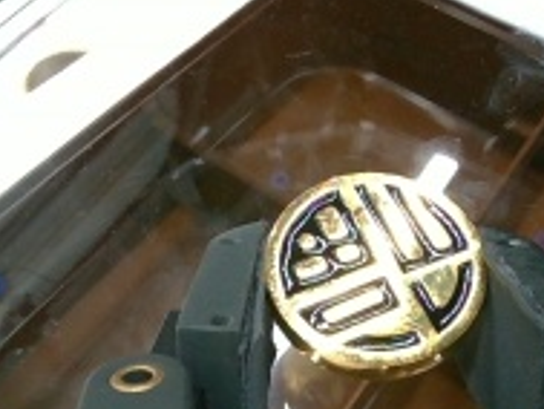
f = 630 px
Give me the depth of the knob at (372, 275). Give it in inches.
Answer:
That's 4 inches.
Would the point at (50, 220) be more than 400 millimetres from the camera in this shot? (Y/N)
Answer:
N
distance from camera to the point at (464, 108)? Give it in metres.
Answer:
The point at (464, 108) sits about 0.30 metres away.
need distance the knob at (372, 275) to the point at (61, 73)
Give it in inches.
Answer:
Approximately 11 inches.
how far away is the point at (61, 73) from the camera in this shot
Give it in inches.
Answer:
Estimated at 13 inches.
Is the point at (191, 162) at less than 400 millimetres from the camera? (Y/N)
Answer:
Y
